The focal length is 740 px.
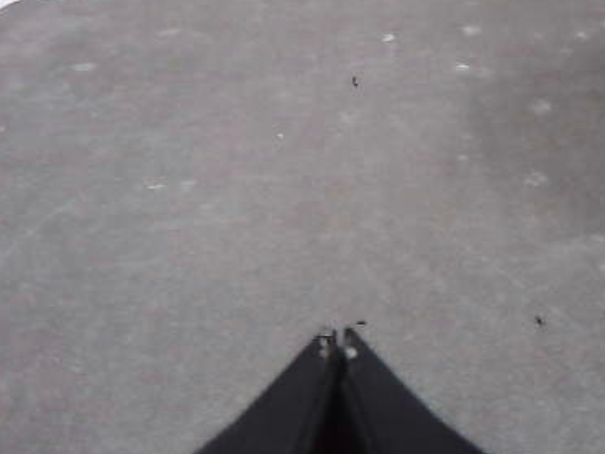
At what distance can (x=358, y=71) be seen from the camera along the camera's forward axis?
53.5 centimetres

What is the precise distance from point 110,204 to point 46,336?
0.347 feet

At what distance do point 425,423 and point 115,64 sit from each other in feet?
1.793

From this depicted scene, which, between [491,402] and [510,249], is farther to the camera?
[510,249]

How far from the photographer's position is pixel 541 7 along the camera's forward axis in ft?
1.969

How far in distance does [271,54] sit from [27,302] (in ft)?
0.978

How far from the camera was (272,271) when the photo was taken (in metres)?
0.352

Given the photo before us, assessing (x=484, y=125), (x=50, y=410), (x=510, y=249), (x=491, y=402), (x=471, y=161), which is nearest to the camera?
(x=491, y=402)

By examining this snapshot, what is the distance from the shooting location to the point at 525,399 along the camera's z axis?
0.275m

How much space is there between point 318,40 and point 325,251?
283mm

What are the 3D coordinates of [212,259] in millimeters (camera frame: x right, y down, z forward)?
(-44, 16, 364)

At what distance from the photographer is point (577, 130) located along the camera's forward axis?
430mm

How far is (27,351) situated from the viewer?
32.6cm

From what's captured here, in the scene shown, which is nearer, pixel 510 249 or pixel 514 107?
pixel 510 249

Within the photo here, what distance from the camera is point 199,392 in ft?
0.968

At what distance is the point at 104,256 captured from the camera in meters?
0.376

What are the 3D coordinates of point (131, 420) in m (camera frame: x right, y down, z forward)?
(-0.064, 0.073, 0.287)

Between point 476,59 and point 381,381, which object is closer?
point 381,381

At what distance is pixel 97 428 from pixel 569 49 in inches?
16.17

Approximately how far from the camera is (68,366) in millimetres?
315

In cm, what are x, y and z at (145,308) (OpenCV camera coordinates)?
(-7.1, 3.7, 34.0)

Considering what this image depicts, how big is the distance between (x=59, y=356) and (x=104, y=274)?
0.054 meters

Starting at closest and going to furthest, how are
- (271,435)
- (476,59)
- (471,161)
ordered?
(271,435), (471,161), (476,59)
